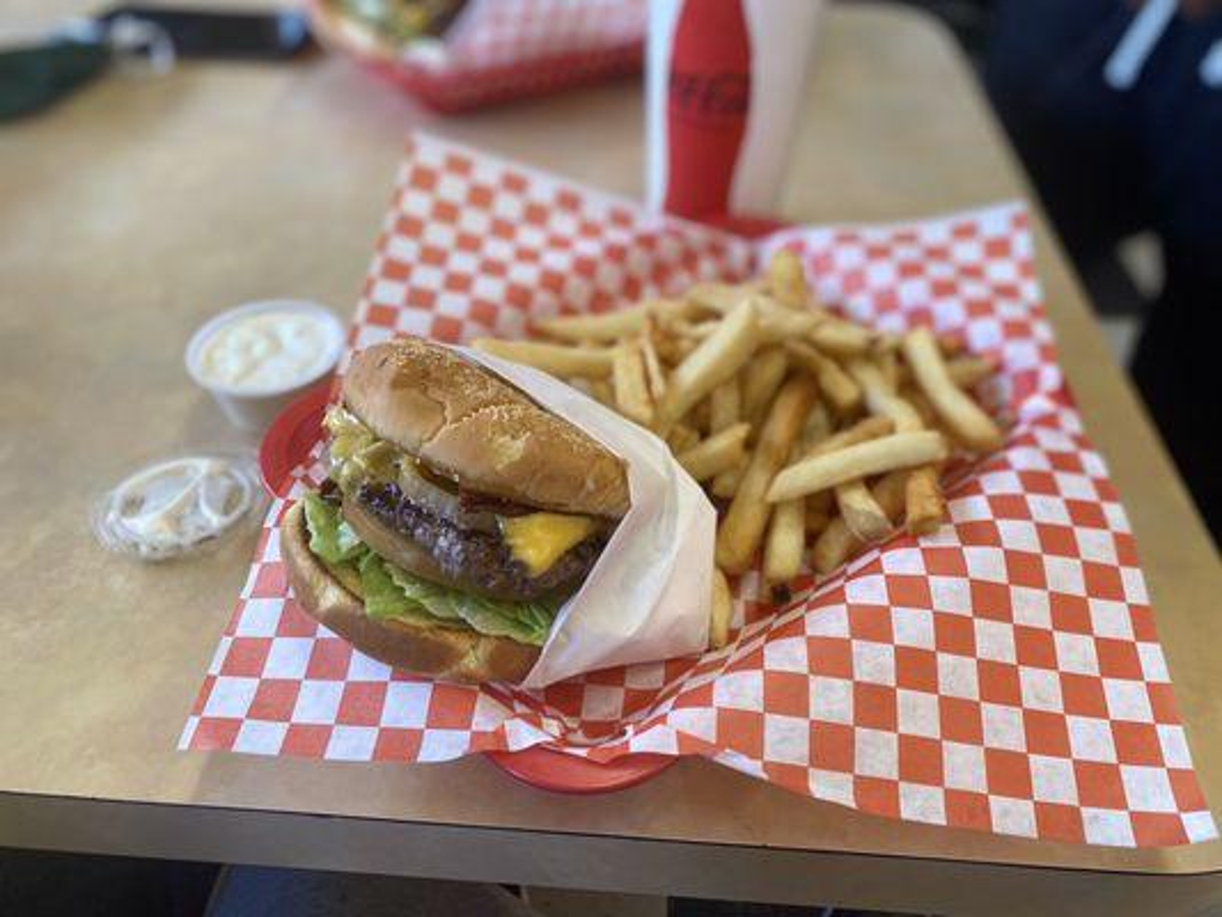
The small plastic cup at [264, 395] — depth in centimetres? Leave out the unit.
51.5
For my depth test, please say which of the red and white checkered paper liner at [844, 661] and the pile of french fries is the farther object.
pile of french fries
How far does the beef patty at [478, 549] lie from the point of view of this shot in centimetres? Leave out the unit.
41.3
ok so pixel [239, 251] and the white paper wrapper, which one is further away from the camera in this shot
pixel [239, 251]
